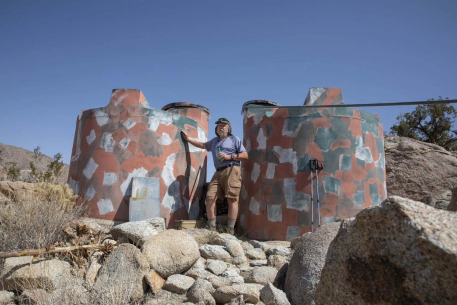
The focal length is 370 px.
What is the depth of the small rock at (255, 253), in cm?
480.1
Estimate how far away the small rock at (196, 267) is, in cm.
405.9
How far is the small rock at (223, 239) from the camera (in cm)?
499.2
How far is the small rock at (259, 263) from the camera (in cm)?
451.2
